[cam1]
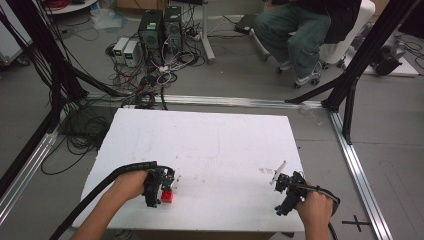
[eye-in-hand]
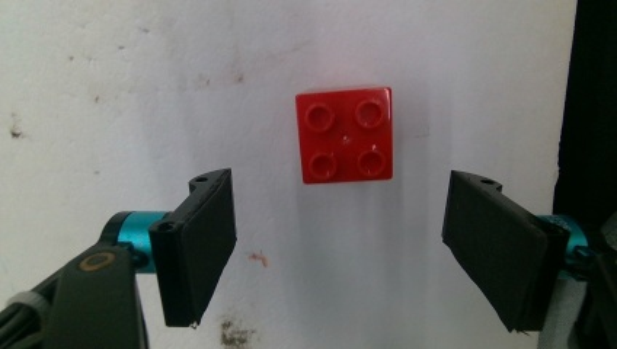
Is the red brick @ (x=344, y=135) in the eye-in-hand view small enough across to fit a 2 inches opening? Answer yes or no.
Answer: Yes
